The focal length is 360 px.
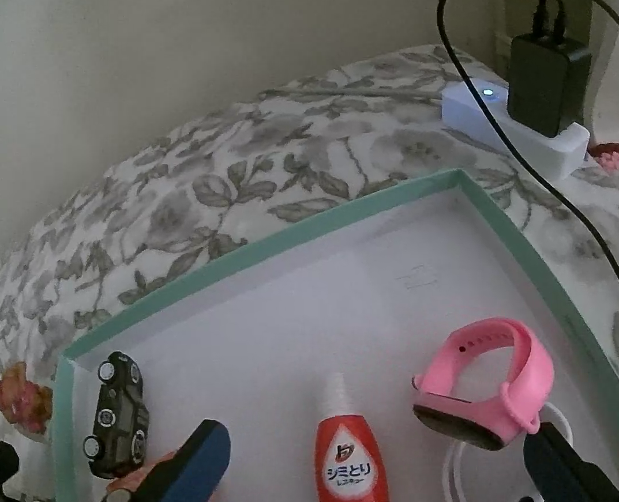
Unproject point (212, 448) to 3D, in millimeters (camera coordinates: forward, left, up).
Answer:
(91, 31, -56)

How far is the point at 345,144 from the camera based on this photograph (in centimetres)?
28.1

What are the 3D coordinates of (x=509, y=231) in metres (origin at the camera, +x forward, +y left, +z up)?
(0.155, -0.097, 0.013)

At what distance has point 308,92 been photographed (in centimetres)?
37.6

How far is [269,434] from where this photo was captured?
0.15 meters

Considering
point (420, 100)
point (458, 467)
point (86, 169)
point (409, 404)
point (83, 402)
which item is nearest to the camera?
point (458, 467)

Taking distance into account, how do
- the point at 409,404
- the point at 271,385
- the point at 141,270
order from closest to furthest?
the point at 409,404 < the point at 271,385 < the point at 141,270

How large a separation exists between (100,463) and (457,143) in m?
0.31

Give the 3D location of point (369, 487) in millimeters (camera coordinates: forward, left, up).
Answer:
(108, -20, -87)

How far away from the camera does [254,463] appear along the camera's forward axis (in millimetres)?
145

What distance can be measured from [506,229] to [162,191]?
0.31 m

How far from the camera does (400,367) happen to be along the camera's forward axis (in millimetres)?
153

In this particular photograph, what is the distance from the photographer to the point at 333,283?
0.641ft

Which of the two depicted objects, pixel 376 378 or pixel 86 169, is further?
pixel 86 169

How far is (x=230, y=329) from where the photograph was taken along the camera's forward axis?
19.8 centimetres

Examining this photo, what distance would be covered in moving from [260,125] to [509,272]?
0.927 feet

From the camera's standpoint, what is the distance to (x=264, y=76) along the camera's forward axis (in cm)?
44.9

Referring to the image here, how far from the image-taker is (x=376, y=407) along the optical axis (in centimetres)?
14.5

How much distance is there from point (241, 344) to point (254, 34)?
409 millimetres

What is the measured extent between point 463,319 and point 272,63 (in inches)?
16.77

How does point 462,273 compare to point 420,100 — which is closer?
point 462,273

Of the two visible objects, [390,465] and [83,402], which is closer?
[390,465]

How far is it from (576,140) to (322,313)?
0.21m
